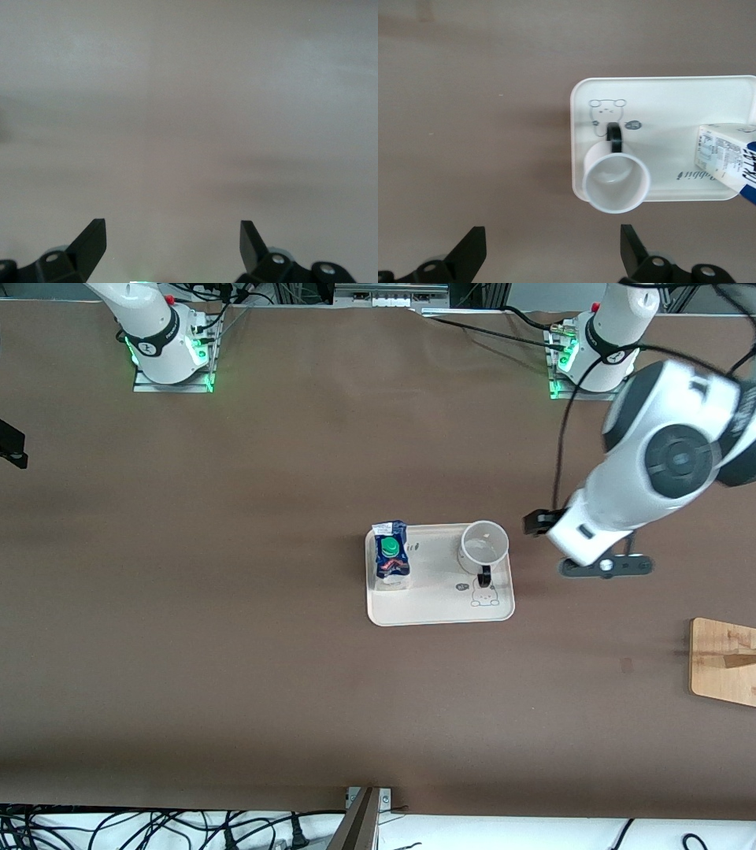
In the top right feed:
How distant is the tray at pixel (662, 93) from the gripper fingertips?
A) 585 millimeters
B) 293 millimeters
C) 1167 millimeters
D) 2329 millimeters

B)

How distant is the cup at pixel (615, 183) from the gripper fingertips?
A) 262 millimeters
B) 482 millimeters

A)

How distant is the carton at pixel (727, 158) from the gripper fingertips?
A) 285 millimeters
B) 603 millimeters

A)

